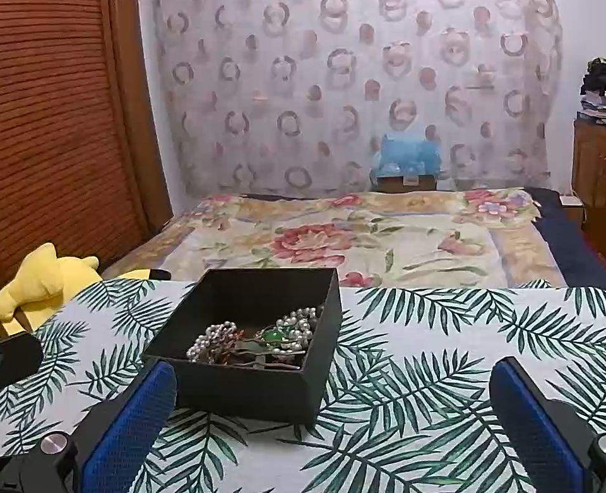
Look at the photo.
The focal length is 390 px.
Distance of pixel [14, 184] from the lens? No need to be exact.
86 cm.
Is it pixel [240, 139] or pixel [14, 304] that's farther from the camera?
Pixel [240, 139].
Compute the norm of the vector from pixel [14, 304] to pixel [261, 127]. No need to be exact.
178 cm.
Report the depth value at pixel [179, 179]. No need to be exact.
244 cm.
